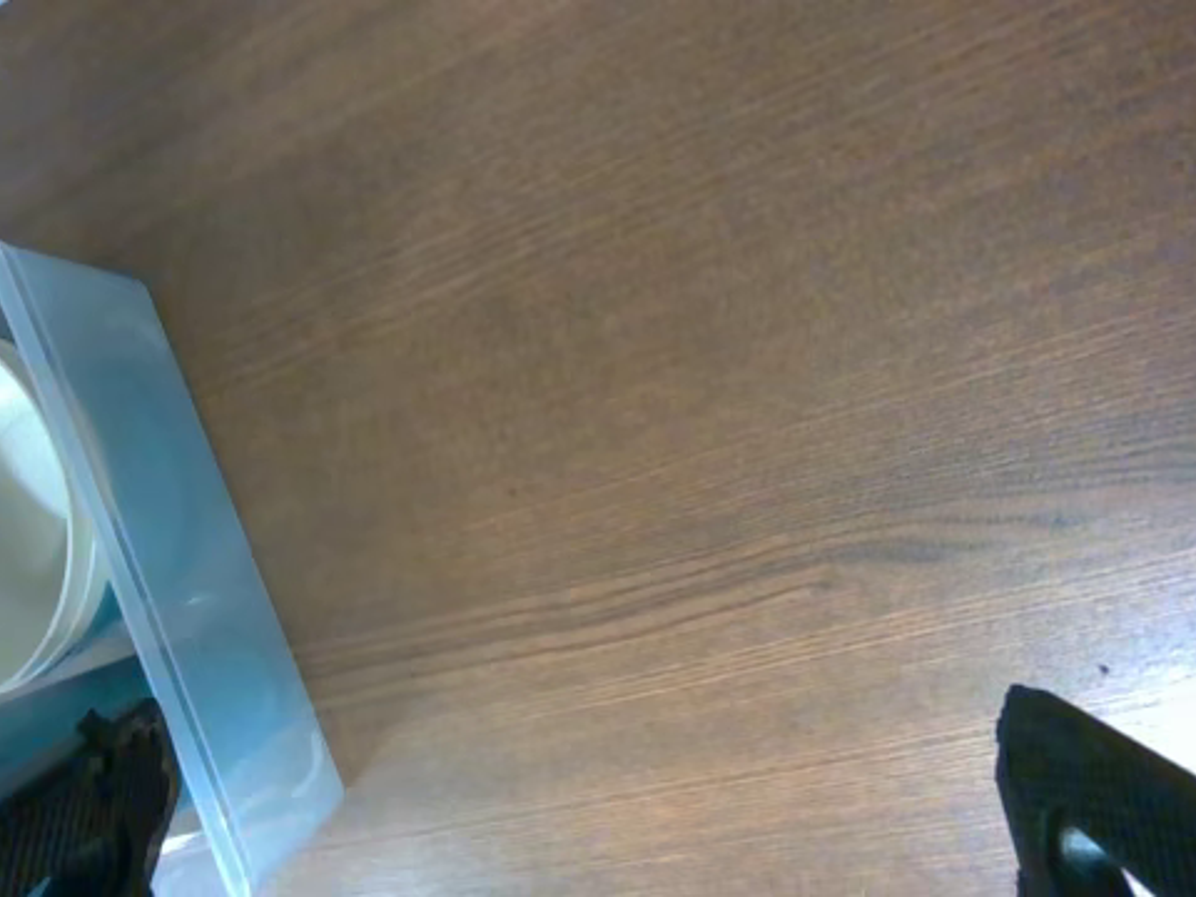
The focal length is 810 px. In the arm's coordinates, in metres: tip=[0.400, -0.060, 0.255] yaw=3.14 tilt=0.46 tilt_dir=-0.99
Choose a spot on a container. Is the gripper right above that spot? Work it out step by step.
Container: at (198, 626)
Going straight down, the gripper lands at: (729, 500)
Offset right in the image ~ -0.224 m
Offset up in the image ~ -0.057 m
Image right, in the arm's axes = (cos(yaw), sin(yaw)) = (cos(3.14), sin(3.14)) = (-1.000, 0.002)
Image up, in the arm's axes = (-sin(yaw), cos(yaw)) = (-0.002, -1.000)
Move = offset right * image right + offset up * image up = -0.224 * (-1.000, 0.002) + (-0.057) * (-0.002, -1.000) = (0.224, 0.057) m
Goal = tip + move = (0.400, -0.060) + (0.224, 0.057) = (0.624, -0.003) m
Distance to move = sqrt(0.224**2 + 0.057**2) = 0.231 m
Lined up (within 0.02 m)? 0.231 >= 0.02, so no
